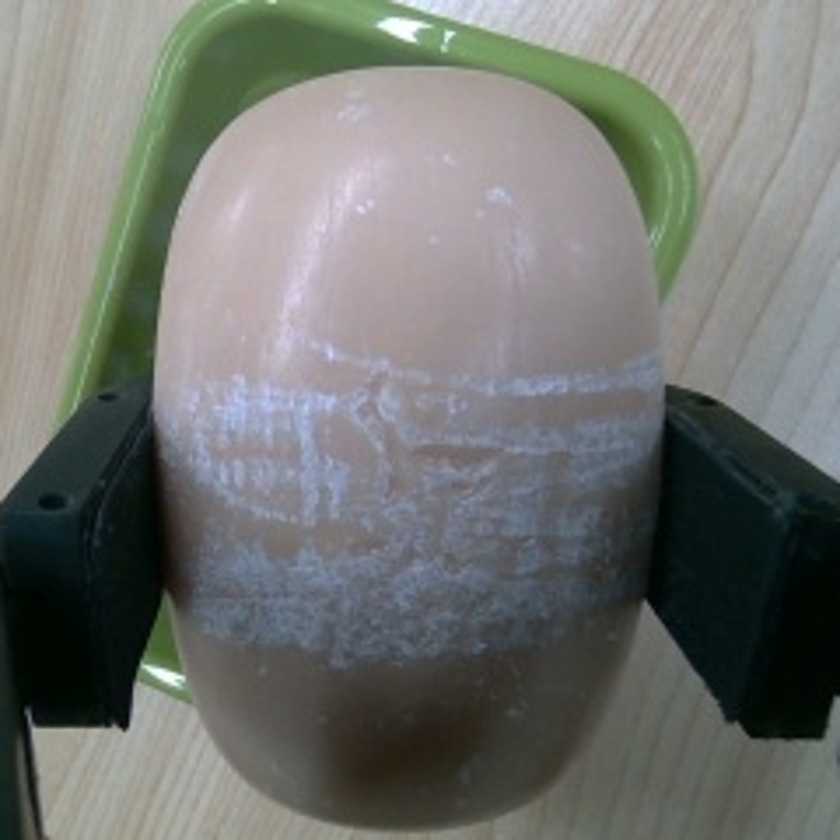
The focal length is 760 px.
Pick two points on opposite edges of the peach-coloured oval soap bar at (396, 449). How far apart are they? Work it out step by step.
Actual size ≈ 4.8 cm
Opposite edges: (159, 449), (656, 449)
Size in the image = 656 - 159 = 497 px
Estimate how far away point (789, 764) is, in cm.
15.9
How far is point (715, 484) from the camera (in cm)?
7.2
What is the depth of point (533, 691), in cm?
7.4
